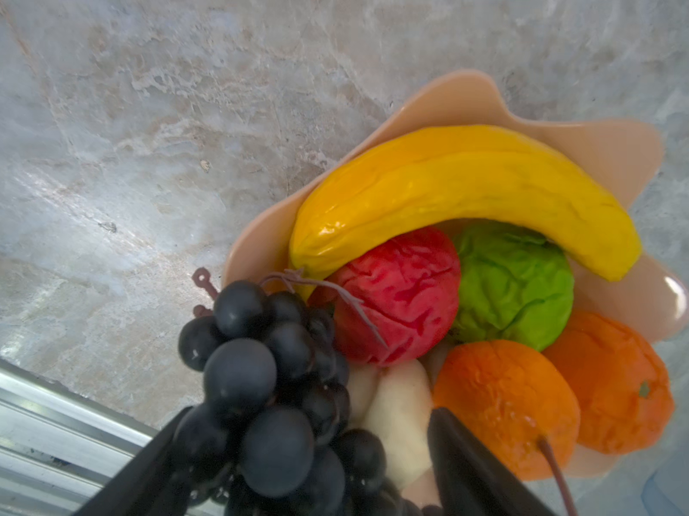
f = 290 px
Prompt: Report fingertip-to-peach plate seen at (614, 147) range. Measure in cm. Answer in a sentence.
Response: That's about 16.8 centimeters.

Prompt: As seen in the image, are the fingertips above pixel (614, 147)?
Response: No.

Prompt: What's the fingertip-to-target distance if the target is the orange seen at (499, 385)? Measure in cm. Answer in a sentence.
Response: It measures 7.4 centimeters.

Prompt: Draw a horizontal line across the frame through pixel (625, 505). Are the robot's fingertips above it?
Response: Yes.

